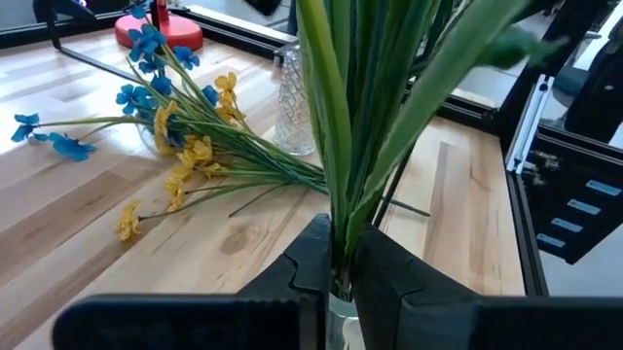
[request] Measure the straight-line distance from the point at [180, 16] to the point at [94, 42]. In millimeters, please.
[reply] 210 millimeters
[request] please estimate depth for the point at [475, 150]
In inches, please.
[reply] 19.8 inches
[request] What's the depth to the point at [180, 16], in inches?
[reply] 27.1 inches
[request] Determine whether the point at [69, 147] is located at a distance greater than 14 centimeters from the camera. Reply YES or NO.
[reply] YES
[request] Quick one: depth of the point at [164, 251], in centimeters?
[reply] 25.6 centimeters
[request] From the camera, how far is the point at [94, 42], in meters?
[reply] 0.540 meters
